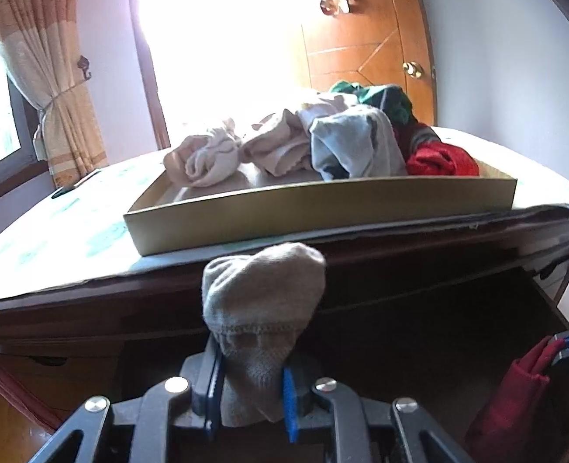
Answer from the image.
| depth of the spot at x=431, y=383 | 19.5 cm |
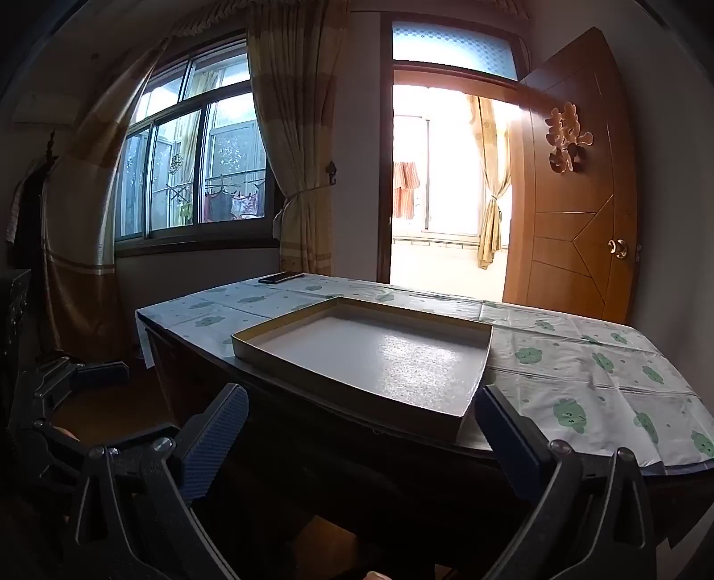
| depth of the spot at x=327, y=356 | 36.0 cm |
